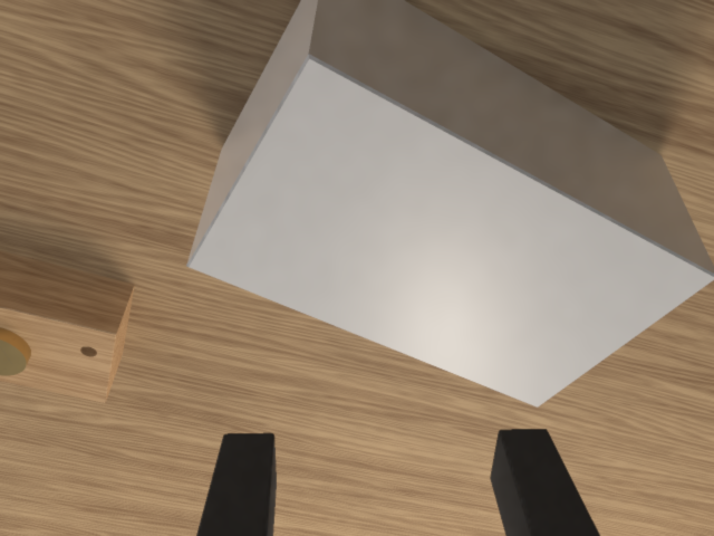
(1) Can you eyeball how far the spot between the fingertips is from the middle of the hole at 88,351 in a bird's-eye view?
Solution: ~0.23 m.
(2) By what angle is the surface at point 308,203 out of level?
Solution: ~0 degrees.
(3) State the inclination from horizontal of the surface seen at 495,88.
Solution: ~90 degrees.
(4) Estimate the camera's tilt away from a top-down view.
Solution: ~45 degrees.
